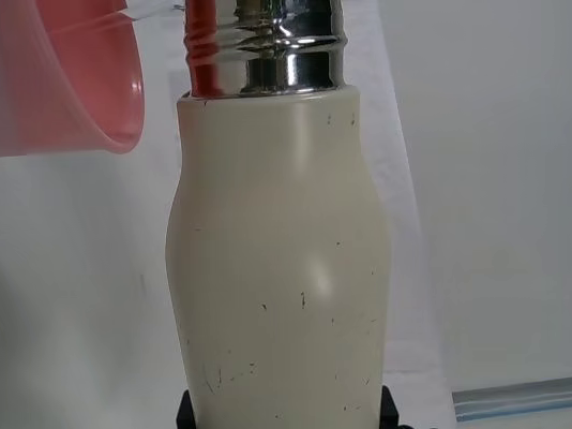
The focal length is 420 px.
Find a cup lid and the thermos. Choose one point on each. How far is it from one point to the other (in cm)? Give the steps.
Cup lid: pixel (265, 45), depth ≈ 9.6 cm
Thermos: pixel (277, 291), depth ≈ 11.2 cm
Gap in the image plane ≈ 5.7 cm
Depth gap = 11.2 - 9.6 = 1.6 cm
Straight-line distance = √(gap in the image plane² + depth gap²) = √(5.7² + 1.6²) = 5.9 cm
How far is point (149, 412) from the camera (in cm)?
32.2
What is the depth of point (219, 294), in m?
0.12
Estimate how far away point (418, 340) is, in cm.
54.2
